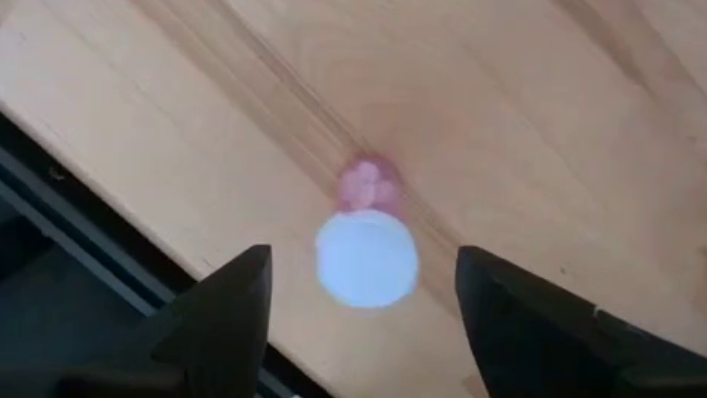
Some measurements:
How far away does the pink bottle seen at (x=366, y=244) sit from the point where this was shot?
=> Looks like 0.122m.
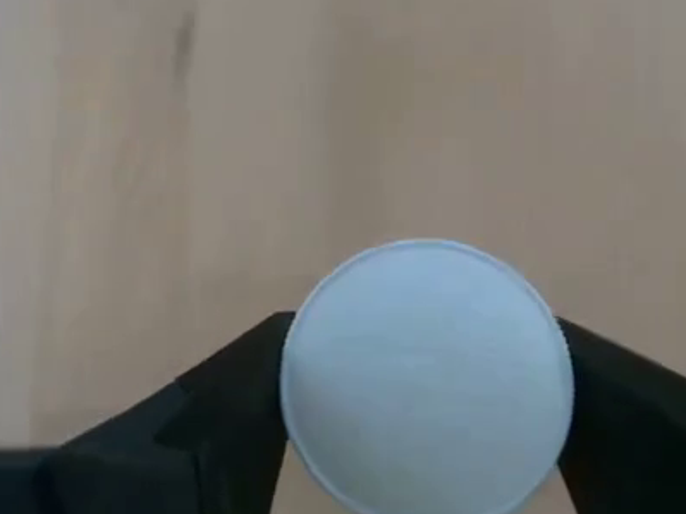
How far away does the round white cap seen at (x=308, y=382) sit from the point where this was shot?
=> Looks like 0.086m.
